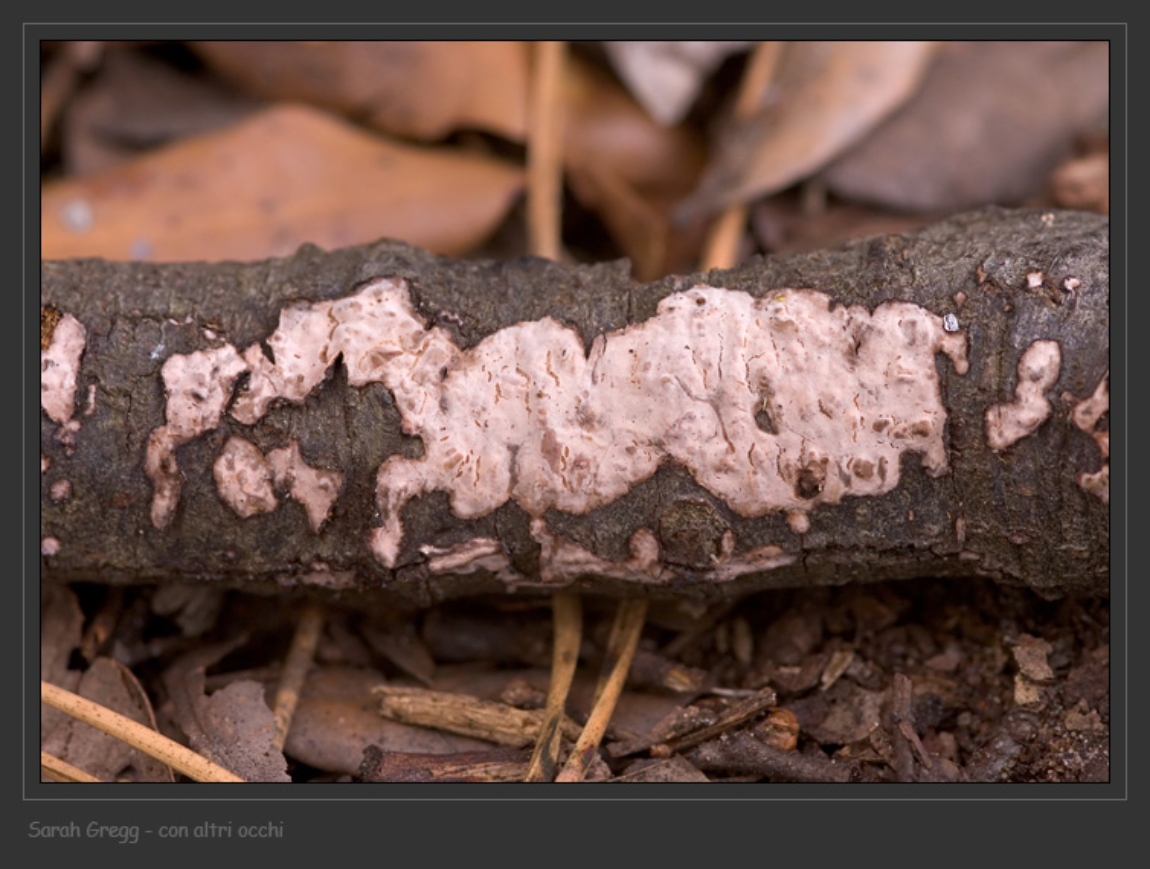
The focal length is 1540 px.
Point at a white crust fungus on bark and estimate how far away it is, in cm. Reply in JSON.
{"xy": [606, 407], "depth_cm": 10.2}
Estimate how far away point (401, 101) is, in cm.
14.0
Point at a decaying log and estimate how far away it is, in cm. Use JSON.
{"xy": [583, 415], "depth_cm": 10.2}
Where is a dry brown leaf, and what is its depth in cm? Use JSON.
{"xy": [278, 197], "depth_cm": 13.5}
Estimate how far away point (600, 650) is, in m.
0.116
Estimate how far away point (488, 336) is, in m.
0.104
